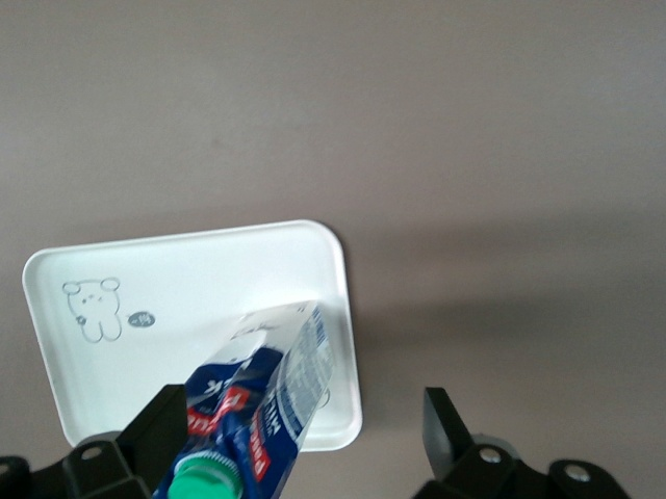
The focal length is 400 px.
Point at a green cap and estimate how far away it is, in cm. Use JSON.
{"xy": [206, 473], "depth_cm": 18.1}
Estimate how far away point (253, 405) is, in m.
0.209
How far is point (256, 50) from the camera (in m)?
0.331
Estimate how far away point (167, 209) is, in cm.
36.6
